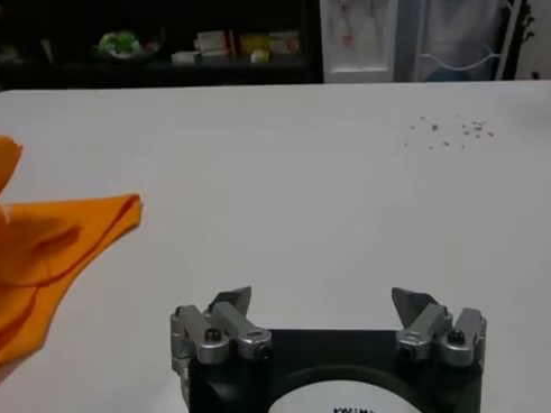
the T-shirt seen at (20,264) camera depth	38.4cm
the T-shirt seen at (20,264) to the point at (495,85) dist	66.5cm
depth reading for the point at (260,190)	42.5cm
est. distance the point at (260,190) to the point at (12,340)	25.9cm
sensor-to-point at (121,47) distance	186.9cm
